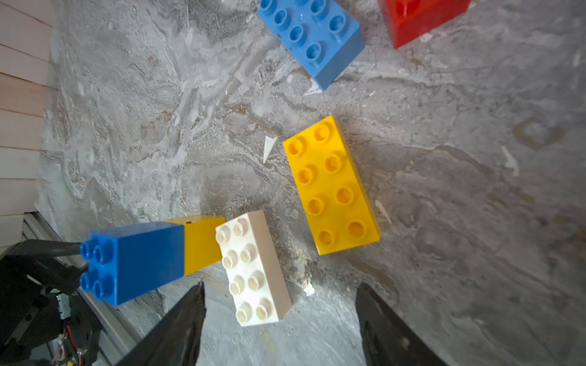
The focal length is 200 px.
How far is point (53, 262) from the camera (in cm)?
22.3
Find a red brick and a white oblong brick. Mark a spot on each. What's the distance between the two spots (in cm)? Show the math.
Red brick: pixel (418, 19), depth ≈ 9.5 cm
White oblong brick: pixel (253, 269), depth ≈ 13.0 cm
Gap across the image ≈ 14.7 cm
Depth gap = 13.0 − 9.5 = 3.5 cm
Total distance = √(gap across the image² + depth gap²) = √(14.7² + 3.5²) = 15.1 cm
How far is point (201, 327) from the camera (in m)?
0.092
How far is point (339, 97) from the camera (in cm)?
12.6
